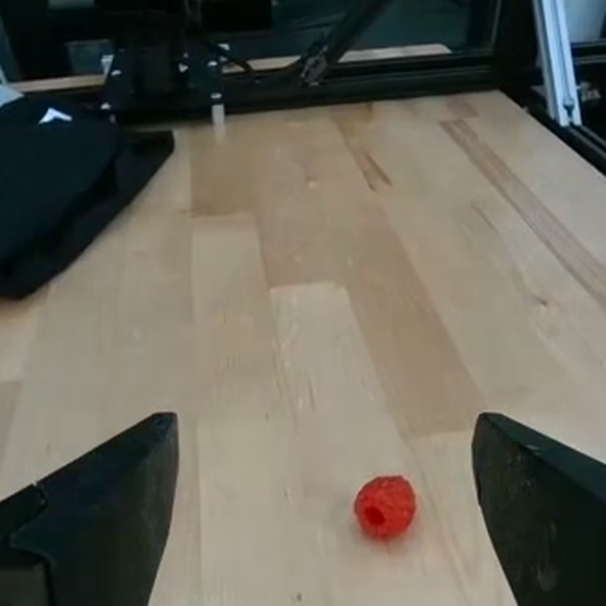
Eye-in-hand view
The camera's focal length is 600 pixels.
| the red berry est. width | 1.0 in |
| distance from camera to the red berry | 9.1 in |
